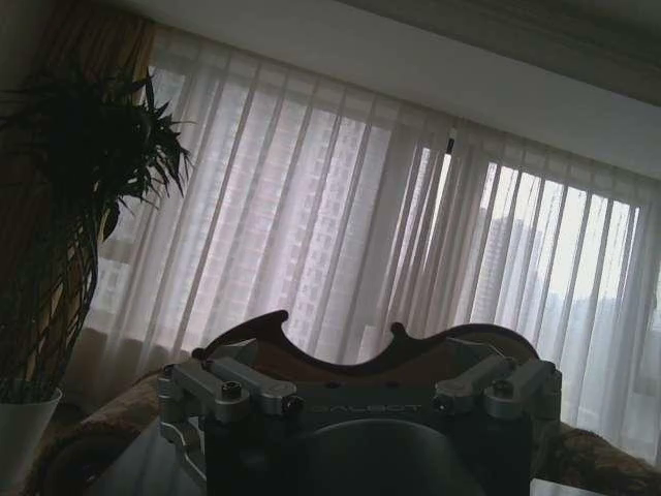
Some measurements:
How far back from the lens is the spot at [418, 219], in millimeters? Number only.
2620
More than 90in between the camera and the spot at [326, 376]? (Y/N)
N
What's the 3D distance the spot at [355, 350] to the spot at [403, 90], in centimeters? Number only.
158.1
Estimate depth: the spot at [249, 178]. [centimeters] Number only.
249.3
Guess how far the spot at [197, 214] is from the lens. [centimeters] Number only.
244.3
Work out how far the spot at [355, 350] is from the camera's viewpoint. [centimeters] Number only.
249.8
